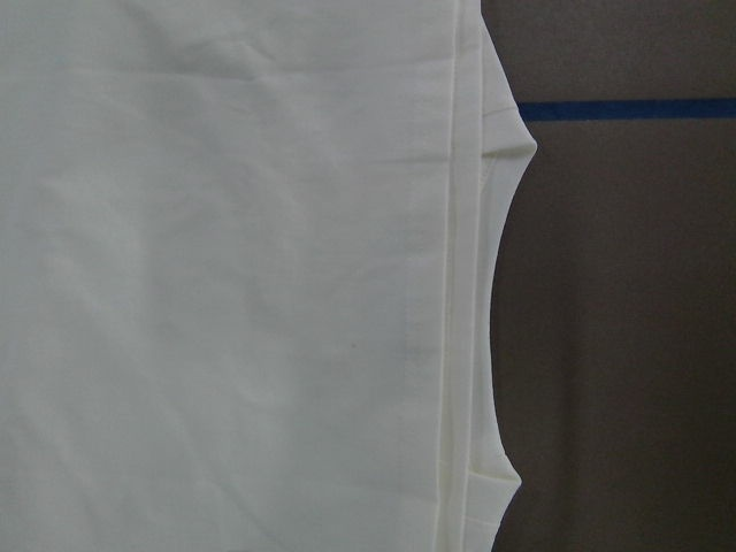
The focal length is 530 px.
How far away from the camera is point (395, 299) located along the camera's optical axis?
26.7 centimetres

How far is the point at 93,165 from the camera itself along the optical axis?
0.958 ft

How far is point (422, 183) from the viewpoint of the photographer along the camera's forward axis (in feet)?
0.889

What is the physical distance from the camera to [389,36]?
28.1cm

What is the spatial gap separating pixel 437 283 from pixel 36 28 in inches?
10.93

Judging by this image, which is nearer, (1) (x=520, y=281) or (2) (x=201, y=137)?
(1) (x=520, y=281)

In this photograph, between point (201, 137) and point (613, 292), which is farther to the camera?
point (201, 137)

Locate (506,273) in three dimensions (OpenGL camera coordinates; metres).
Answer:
(0.069, 0.001, -0.266)

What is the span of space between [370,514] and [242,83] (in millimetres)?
233

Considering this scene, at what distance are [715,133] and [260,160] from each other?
0.749ft

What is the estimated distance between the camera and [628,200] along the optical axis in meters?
0.262

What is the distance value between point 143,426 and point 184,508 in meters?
0.047

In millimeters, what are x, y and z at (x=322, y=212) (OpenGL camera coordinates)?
(-24, 32, -274)

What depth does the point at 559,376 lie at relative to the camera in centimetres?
25.8

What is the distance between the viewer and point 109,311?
28.4cm

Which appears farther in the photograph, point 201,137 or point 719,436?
point 201,137

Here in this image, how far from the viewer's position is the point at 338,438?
265 mm

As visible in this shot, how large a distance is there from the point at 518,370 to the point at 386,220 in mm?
99

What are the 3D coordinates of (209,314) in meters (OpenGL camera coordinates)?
(-0.083, -0.021, -0.278)

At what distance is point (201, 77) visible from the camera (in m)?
0.291

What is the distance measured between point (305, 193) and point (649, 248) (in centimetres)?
17.3
